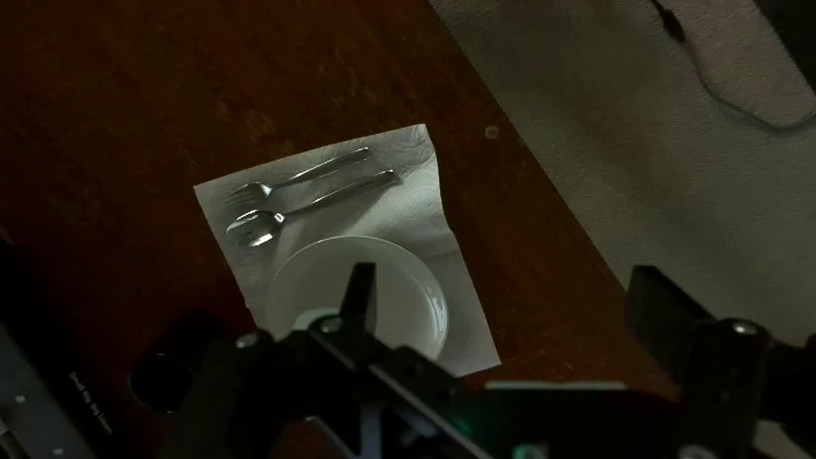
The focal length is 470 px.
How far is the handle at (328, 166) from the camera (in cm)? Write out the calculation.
Real size ~ 11.6 cm
Edge pixels: (276, 187), (369, 150)
Size in the image = sqrt((369 - 276)**2 + (187 - 150)**2) = 100 px
Distance from the camera = focal length * real size / size in the image = 470 * 11.6 / 100 = 54.5 cm
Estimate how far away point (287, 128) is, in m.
0.51
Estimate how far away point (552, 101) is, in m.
1.25
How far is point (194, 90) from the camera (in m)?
0.50
